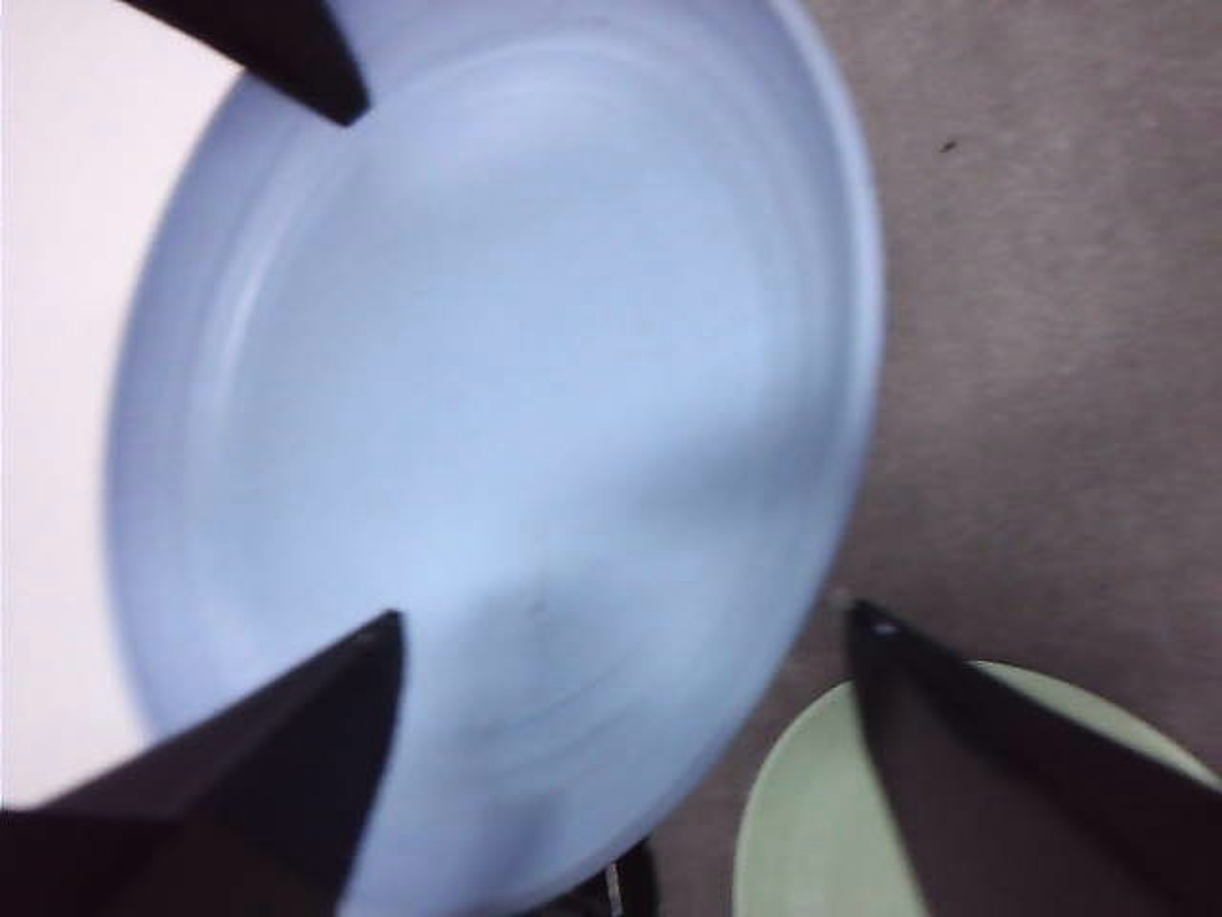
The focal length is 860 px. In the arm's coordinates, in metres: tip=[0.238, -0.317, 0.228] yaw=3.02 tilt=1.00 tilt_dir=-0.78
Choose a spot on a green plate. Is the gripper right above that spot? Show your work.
Green plate: at (821, 854)
Spot straight below the gripper: (719, 633)
Gap right in the picture ≈ -0.128 m (measured in the arm's xy plane; from this camera angle, the point appears right of the landing spot)
Gap up in the picture ≈ -0.087 m
Picture right, in the arm's axes = (cos(yaw), sin(yaw)) = (cos(3.02), sin(3.02)) = (-0.993, 0.121)
Picture up, in the arm's axes = (-sin(yaw), cos(yaw)) = (-0.121, -0.993)
Move = gap right × picture right + gap up × picture up = -0.128 × (-0.993, 0.121) + (-0.087) × (-0.121, -0.993) = (0.138, 0.071) m
Target = tip + move = (0.238, -0.317) + (0.138, 0.071) = (0.376, -0.246) m
Distance to move = √(0.138² + 0.071²) = 0.155 m
Lined up (within 0.02 m)? 0.155 ≥ 0.02, so no
